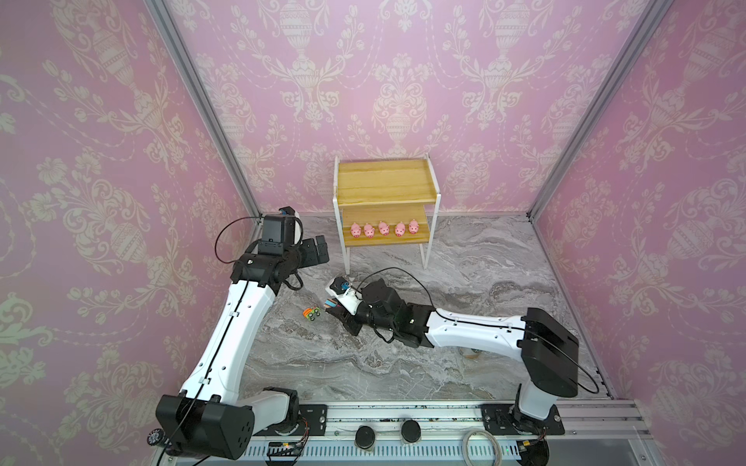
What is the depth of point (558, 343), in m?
0.489
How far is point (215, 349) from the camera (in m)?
0.422
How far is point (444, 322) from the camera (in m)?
0.557
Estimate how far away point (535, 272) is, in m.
1.052
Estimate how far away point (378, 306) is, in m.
0.589
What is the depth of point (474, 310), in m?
0.960
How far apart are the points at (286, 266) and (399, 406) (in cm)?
52.9
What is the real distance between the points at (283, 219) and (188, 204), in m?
0.465
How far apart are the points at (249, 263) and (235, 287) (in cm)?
4.8
